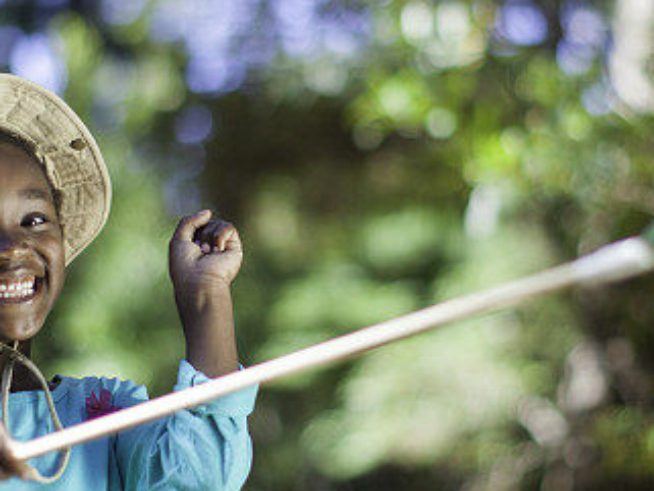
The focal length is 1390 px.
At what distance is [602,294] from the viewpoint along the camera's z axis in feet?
13.1

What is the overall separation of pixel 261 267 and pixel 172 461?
21.5 ft

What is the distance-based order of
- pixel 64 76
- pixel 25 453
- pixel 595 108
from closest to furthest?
1. pixel 25 453
2. pixel 595 108
3. pixel 64 76

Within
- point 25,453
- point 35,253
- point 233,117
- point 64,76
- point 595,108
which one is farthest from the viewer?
point 233,117

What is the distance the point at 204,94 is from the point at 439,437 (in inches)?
88.4

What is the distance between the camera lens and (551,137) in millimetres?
3864

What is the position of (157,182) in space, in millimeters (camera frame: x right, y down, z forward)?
(-783, -293, 6465)

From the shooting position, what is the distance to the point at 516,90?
431 cm

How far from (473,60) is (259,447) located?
172 inches

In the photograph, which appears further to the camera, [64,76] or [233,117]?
[233,117]

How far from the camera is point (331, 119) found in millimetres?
7194

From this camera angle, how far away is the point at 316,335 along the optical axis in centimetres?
770

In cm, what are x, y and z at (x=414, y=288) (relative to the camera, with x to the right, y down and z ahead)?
(52, 25, 823)

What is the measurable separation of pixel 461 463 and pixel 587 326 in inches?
117

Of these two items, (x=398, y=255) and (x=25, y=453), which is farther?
(x=398, y=255)

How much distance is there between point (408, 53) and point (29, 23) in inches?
239

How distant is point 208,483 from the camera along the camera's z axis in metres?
1.57

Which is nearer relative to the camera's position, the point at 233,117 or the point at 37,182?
the point at 37,182

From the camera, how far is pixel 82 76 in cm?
569

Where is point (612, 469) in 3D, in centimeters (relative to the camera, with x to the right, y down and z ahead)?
(80, 62, 387)

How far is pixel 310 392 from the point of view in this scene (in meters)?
8.16

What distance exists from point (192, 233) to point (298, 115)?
5.55 metres

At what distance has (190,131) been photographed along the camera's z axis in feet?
24.6
